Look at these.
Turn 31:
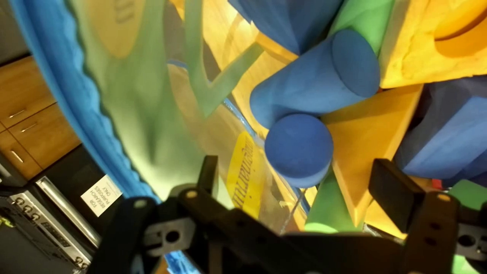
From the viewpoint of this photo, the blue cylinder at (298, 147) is 17 cm away.
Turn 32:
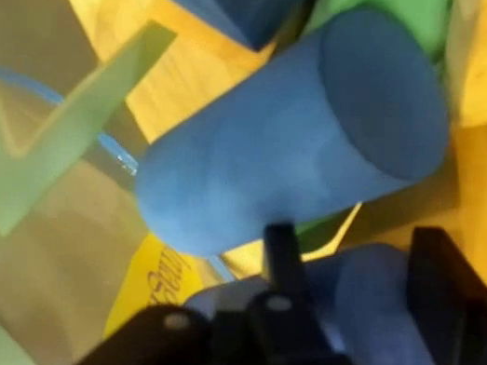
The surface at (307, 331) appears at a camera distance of 12 cm.
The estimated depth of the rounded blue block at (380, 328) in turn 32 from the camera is 15 cm.
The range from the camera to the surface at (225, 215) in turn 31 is 9 cm.
